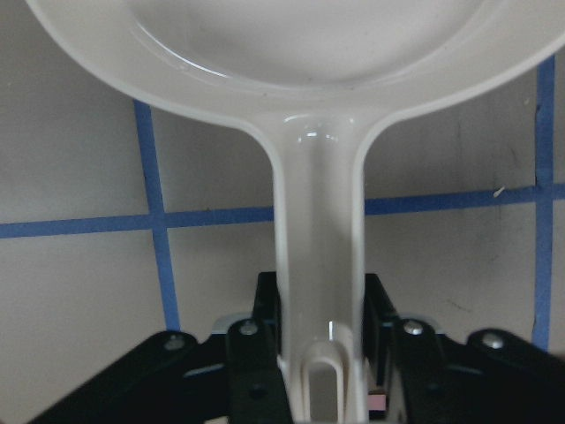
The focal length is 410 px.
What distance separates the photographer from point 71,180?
0.259 m

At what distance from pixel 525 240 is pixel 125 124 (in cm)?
25.6

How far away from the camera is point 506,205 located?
24.7 cm

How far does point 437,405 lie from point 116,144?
0.772 ft

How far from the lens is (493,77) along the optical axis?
0.133 m

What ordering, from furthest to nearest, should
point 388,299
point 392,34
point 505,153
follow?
point 505,153 > point 392,34 > point 388,299

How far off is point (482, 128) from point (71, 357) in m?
0.302

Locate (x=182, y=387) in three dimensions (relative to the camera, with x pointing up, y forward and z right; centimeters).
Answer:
(-4.3, 9.8, -2.5)

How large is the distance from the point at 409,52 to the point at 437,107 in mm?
55

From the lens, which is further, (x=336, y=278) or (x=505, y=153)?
(x=505, y=153)

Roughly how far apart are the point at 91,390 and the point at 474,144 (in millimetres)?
234

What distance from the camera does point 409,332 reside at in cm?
10.6

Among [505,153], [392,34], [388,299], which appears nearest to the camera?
[388,299]

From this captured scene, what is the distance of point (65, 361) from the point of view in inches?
10.81

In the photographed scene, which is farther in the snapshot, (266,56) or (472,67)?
(266,56)

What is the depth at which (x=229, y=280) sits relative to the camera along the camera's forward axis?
0.261m

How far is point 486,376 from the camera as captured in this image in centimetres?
9.9

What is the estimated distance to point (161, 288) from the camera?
0.265m

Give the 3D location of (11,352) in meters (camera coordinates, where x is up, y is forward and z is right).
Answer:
(-0.096, 0.276, -0.187)

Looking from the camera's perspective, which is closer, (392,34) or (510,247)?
(392,34)

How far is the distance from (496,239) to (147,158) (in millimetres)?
222

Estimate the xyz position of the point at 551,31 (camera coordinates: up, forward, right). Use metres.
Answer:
(0.059, 0.133, 0.087)

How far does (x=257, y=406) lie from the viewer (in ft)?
0.259
